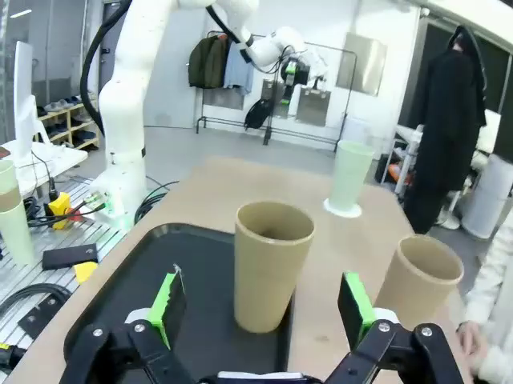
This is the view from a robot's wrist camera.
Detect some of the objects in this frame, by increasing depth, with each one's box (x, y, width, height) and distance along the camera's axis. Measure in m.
1. tan cup: [234, 202, 80, 131], 0.267 m
2. tan cup: [374, 235, 90, 95], 0.314 m
3. black tray: [64, 224, 228, 156], 0.327 m
4. light green cup: [0, 160, 38, 106], 0.487 m
5. light green cup: [325, 140, 49, 78], 0.608 m
6. white coaster: [324, 198, 38, 20], 0.687 m
7. white computer monitor: [13, 42, 37, 121], 0.702 m
8. black coat: [414, 50, 67, 140], 1.686 m
9. wooden shoe rack: [38, 103, 63, 47], 2.453 m
10. dark green jacket: [188, 37, 40, 52], 3.476 m
11. light blue shirt: [224, 42, 30, 53], 3.664 m
12. black backpack: [244, 99, 29, 31], 3.899 m

